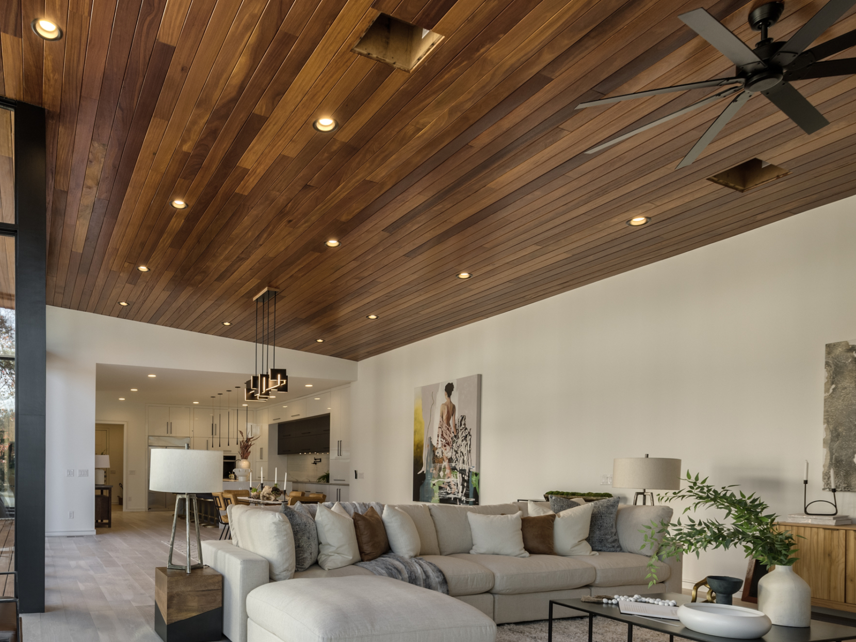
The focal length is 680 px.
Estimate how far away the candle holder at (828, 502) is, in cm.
524.2
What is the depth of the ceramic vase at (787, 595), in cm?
327.3
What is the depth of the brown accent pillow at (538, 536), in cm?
525.4
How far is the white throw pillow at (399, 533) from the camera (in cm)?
477.7
